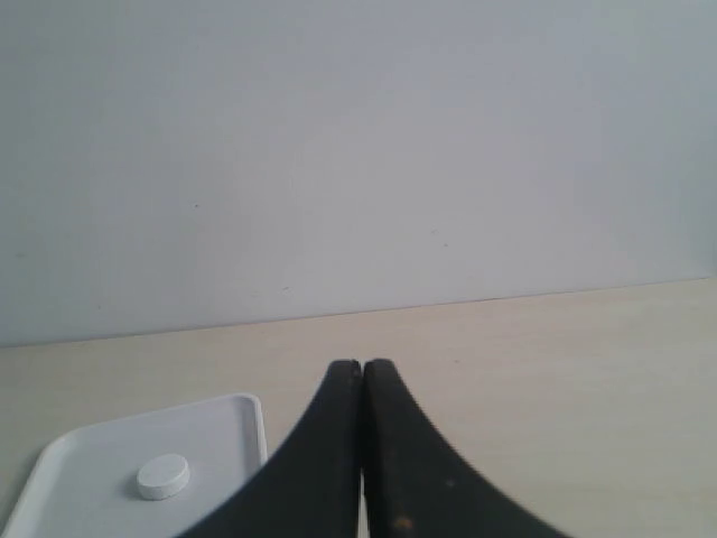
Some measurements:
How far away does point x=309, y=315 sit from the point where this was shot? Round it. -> 74 cm
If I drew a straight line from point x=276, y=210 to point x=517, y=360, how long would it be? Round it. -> 33 cm
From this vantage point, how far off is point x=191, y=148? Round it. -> 65 cm
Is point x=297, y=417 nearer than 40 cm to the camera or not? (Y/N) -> N
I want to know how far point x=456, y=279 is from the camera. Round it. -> 73 cm
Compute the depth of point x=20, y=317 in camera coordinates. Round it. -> 73 cm
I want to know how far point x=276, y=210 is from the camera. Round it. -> 68 cm
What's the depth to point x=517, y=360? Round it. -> 59 cm
